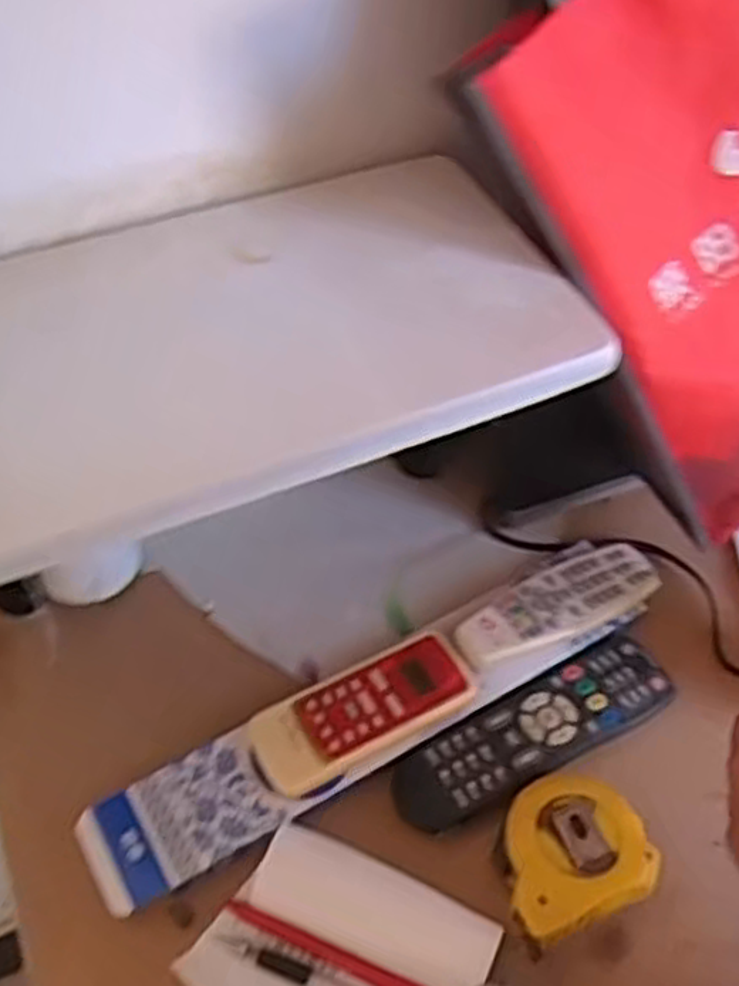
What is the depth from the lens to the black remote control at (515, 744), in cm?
58.9
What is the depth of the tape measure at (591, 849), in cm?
53.6
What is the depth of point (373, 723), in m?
0.567
